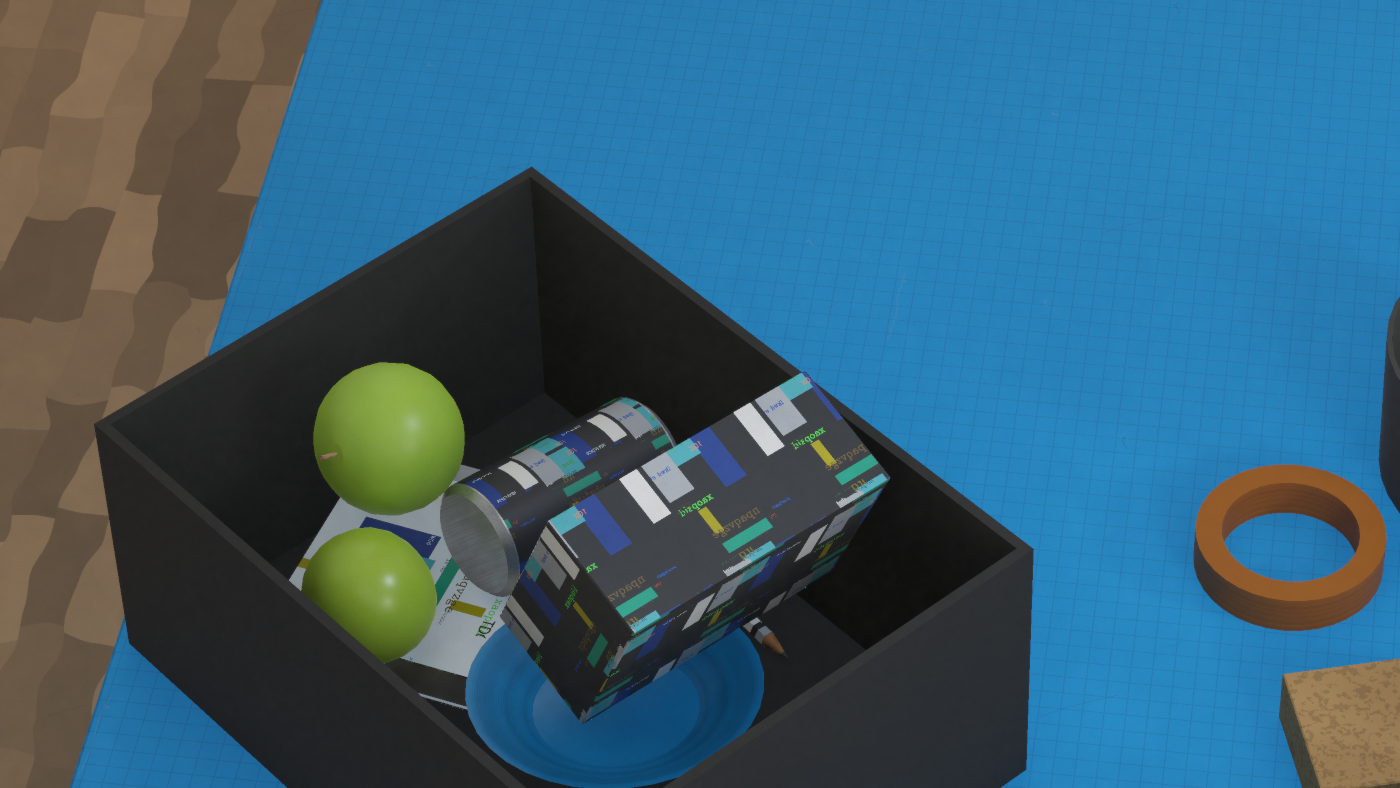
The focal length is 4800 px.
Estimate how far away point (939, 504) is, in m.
2.484
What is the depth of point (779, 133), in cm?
293.6
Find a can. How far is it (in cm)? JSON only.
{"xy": [542, 487], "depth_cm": 253.8}
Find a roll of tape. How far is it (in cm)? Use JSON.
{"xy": [1289, 596], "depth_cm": 261.5}
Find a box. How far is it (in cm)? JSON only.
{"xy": [692, 546], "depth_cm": 240.4}
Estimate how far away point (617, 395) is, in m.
2.705
